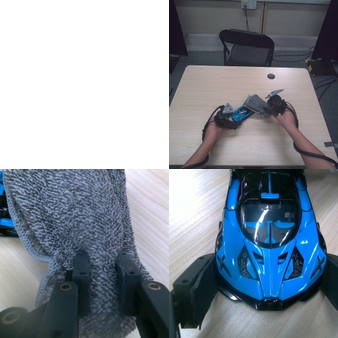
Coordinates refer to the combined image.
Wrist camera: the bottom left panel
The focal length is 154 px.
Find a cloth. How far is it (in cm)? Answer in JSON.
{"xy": [69, 208], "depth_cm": 9.6}
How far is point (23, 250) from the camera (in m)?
0.155
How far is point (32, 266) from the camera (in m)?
0.151
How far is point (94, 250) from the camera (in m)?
0.094
